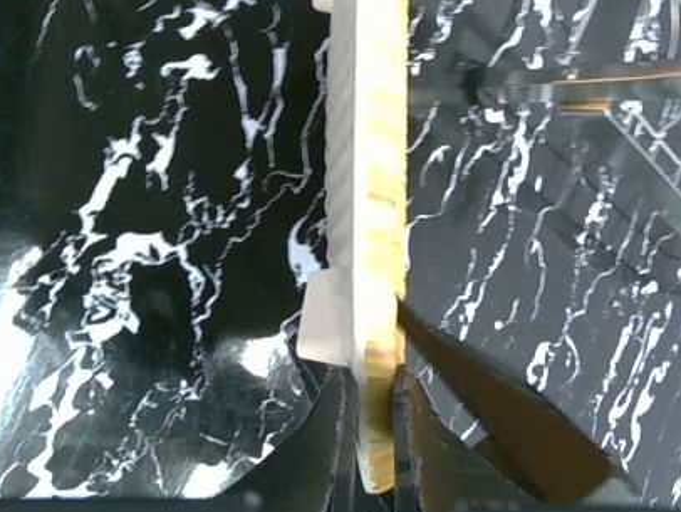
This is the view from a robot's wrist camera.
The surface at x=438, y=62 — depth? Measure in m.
About 0.355 meters.

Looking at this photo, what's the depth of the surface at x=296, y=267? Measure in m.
About 0.323 meters.

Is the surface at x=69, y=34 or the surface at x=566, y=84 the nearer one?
The surface at x=69, y=34.

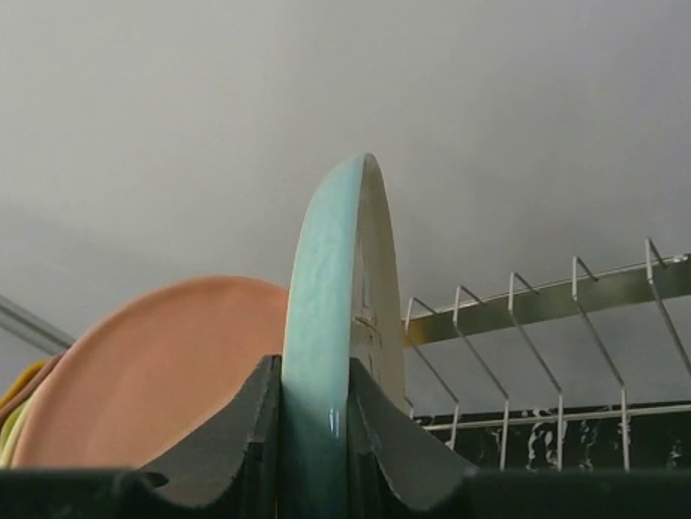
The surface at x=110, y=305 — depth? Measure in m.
About 0.702 meters.

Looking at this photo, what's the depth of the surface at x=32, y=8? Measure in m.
About 0.373 meters.

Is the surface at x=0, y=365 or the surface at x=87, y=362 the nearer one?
The surface at x=87, y=362.

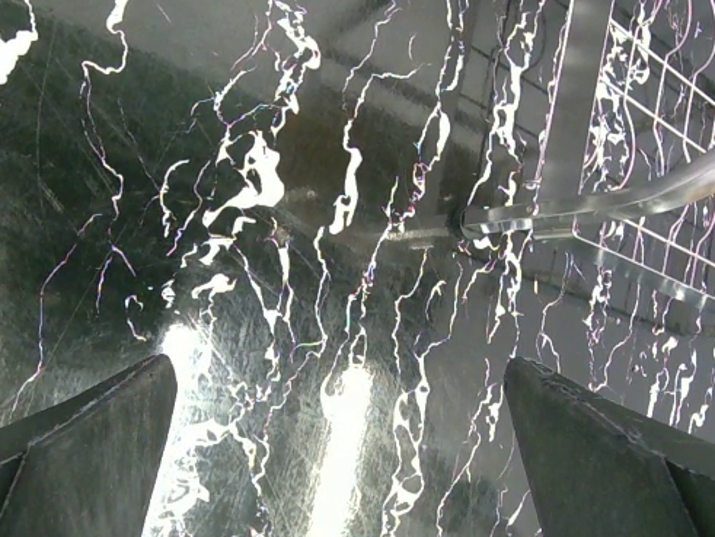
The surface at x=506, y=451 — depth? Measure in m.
About 0.400 meters.

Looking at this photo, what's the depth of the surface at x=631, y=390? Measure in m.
About 0.476 meters.

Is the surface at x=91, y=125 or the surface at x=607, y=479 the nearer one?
The surface at x=607, y=479.

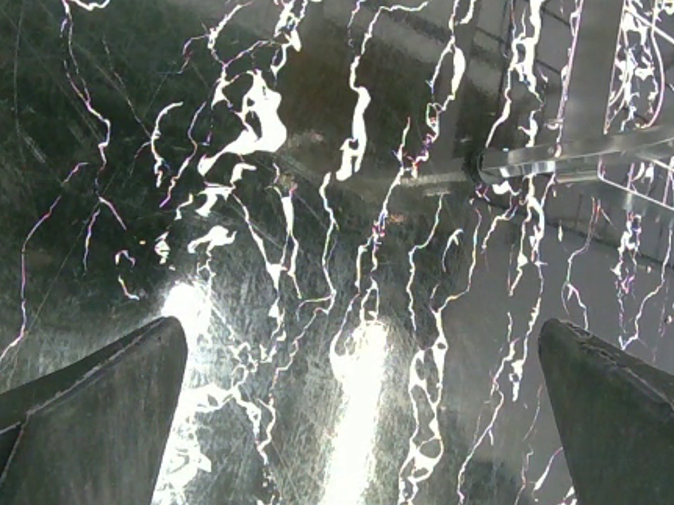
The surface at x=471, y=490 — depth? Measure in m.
About 0.377 meters.

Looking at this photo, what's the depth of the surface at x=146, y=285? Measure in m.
About 0.282 meters.

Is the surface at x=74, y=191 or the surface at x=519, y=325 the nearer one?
The surface at x=74, y=191.

